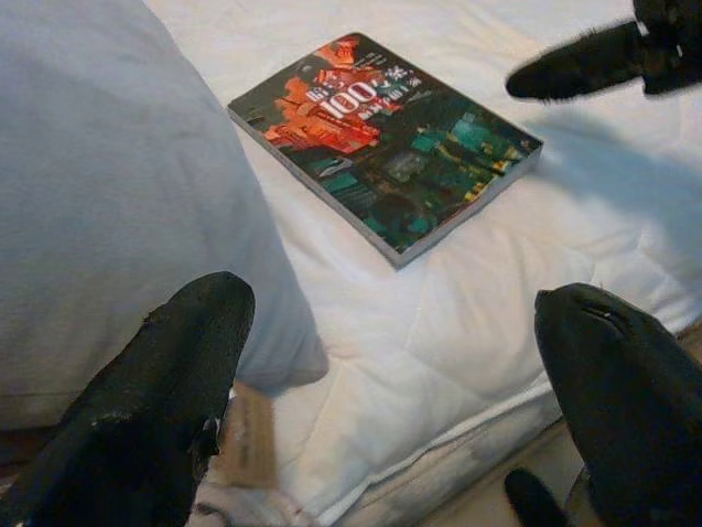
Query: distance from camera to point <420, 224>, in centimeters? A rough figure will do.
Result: around 30 centimeters
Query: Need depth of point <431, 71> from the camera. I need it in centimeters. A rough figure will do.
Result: around 40 centimeters
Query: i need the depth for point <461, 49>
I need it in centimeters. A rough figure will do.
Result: around 42 centimeters
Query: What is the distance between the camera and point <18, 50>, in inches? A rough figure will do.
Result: around 6 inches
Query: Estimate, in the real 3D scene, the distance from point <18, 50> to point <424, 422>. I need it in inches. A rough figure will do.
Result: around 10 inches
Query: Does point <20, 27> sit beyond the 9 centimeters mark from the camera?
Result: yes
